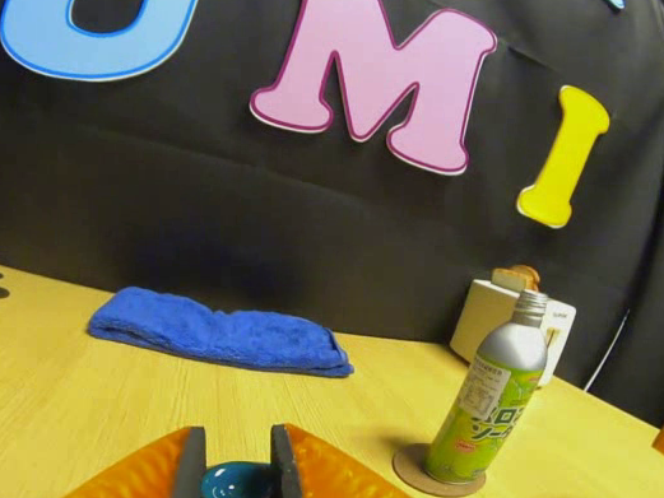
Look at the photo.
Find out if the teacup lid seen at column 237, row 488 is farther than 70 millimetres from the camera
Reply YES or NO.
YES
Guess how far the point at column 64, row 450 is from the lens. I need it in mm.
about 216 millimetres
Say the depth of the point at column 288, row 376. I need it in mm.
about 502 millimetres
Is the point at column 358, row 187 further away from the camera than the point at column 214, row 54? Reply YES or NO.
YES
